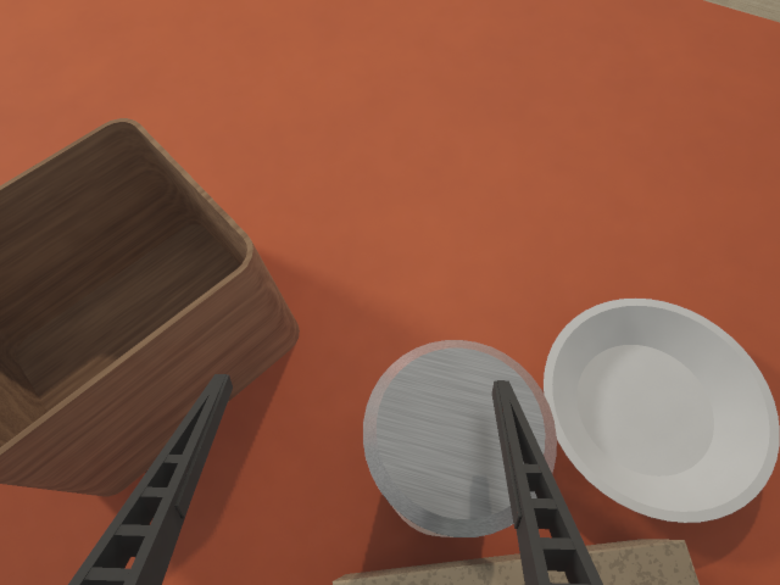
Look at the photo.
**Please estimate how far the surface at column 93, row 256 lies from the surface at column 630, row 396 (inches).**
12

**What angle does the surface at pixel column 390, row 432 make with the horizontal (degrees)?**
0

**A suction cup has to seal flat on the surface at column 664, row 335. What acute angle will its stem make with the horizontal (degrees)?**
46

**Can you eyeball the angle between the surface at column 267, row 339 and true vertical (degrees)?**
0

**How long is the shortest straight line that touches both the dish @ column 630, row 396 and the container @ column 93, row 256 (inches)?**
5

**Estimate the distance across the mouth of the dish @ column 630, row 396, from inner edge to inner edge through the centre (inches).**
4

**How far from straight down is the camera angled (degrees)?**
27

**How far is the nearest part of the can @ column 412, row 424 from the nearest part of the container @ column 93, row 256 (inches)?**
3

